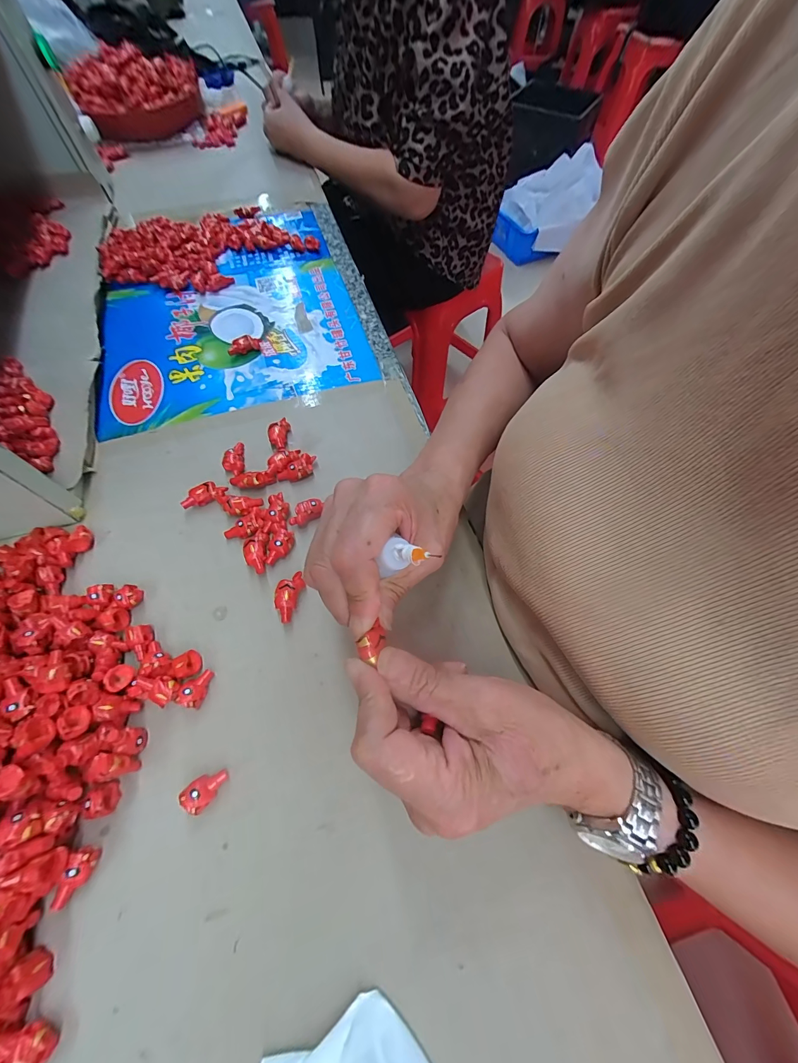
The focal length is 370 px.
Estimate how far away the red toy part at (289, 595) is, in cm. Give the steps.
Endpoints: (301, 571), (280, 621)
Physical size: about 4.1 cm
Size in the image = sqrt((301 - 280)^2 + (621 - 571)^2) = 54 px
Distance from the camera = focal length * physical size / size in the image = 370 * 4.1 / 54 = 28.1 cm
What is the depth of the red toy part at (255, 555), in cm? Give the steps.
Endpoints: (257, 536), (257, 574)
Physical size: about 3.1 cm
Size in the image = 574 - 536 = 38 px
Distance from the camera = focal length * physical size / size in the image = 370 * 3.1 / 38 = 30.2 cm
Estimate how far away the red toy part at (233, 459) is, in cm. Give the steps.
Endpoints: (237, 443), (237, 475)
Physical size: about 3.0 cm
Size in the image = 475 - 443 = 32 px
Distance from the camera = focal length * physical size / size in the image = 370 * 3.0 / 32 = 34.7 cm
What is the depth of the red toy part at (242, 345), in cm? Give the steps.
Endpoints: (228, 350), (260, 342)
Physical size: about 3.8 cm
Size in the image = sqrt((260 - 228)^2 + (350 - 342)^2) = 33 px
Distance from the camera = focal length * physical size / size in the image = 370 * 3.8 / 33 = 42.6 cm
